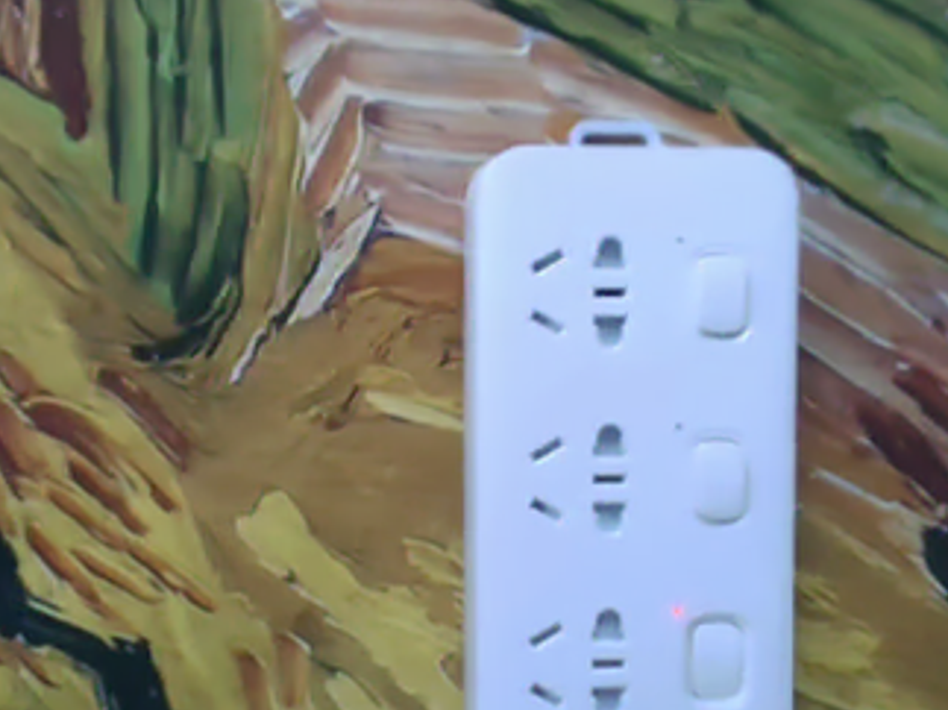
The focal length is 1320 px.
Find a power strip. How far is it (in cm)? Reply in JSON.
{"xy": [635, 236], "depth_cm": 28.9}
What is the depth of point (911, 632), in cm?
33.3
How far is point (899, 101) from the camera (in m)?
0.323
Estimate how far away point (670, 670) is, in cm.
29.6
